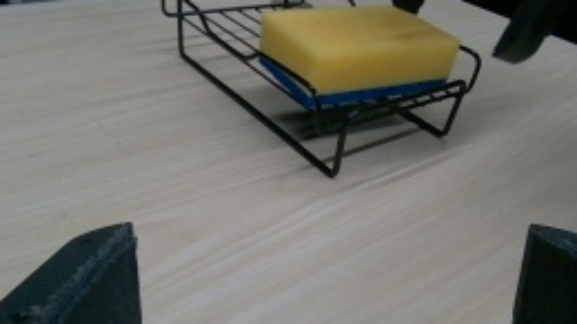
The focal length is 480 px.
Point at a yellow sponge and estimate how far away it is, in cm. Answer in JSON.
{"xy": [356, 47], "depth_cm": 27.5}
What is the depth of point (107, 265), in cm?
8.3
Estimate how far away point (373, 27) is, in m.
0.30
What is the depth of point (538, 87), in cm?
43.2
